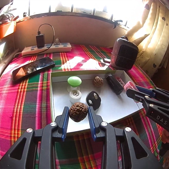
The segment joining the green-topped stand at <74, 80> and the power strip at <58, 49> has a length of 24 cm.
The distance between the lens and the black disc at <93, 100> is 17 cm.
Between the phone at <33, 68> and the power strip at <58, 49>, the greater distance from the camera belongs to the power strip.
